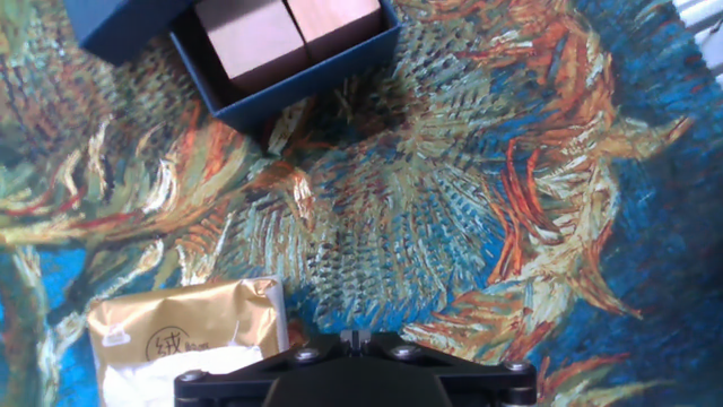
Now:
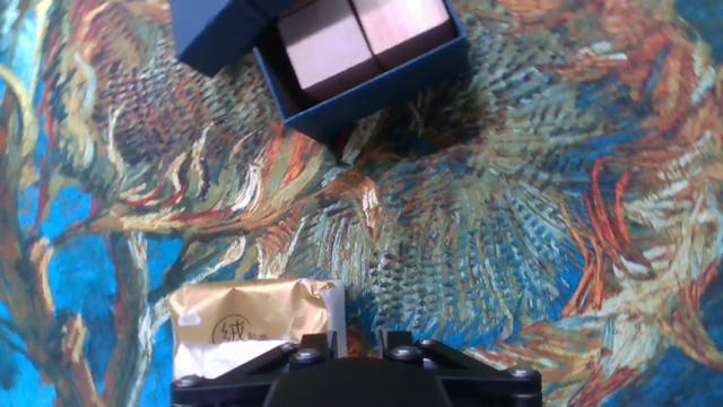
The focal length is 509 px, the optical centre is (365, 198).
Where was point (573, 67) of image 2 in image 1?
[486, 54]
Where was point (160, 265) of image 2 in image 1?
[60, 280]
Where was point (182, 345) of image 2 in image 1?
[109, 367]
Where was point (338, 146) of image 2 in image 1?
[263, 136]
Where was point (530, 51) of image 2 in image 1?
[447, 39]
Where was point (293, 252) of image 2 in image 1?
[220, 252]
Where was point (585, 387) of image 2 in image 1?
[512, 344]
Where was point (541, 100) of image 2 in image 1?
[460, 85]
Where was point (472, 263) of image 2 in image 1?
[407, 245]
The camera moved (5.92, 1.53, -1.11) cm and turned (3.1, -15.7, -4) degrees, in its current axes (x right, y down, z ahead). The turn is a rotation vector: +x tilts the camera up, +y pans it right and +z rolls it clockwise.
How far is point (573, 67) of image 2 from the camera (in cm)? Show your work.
In image 1: (486, 54)
Lens distortion: small
With the camera's turn undone = (486, 54) rotated by (-3.1, 15.7, 4) degrees = (655, 84)
Disparity in x = 655 − 573 = 82 px
Pixels from centre = 655 − 365 = 290 px
Depth = (focal length × move right − pixels from centre × move ahead) / disparity = (509 × 5.92 − 290 × (-1.11)) / 82 = (3013.28 − (-321.9)) / 82 = 3335.18 / 82 = 40.7 cm
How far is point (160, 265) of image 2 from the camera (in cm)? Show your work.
In image 1: (60, 280)
Lens distortion: small
With the camera's turn undone = (60, 280) rotated by (-3.1, 15.7, 4) degrees = (220, 283)
Disparity in x = 220 − 160 = 60 px
Pixels from centre = 220 − 365 = -145 px
Depth = (focal length × move right − pixels from centre × move ahead) / disparity = (509 × 5.92 − (-145) × (-1.11)) / 60 = (3013.28 − 160.95) / 60 = 2852.33 / 60 = 47.5 cm
